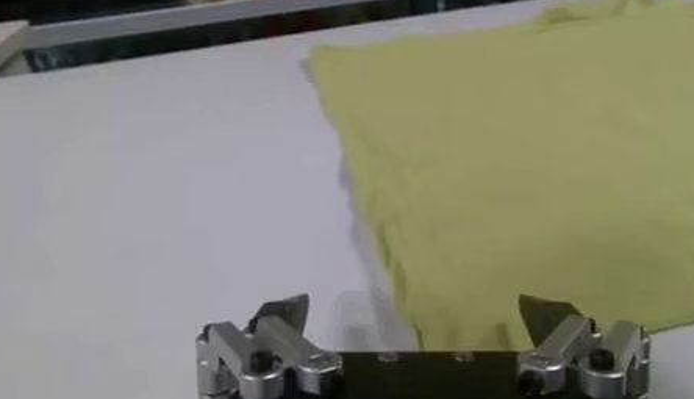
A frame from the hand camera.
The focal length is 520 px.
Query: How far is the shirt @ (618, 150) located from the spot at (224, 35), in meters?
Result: Close to 1.132 meters.
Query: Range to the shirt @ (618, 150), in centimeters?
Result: Looks like 35.0 centimeters.
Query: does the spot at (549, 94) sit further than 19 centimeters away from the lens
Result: Yes
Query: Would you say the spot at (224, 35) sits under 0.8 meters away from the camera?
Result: No
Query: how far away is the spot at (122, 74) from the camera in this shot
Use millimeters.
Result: I'd estimate 562 millimeters.
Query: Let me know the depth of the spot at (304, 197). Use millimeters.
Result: About 349 millimeters from the camera.
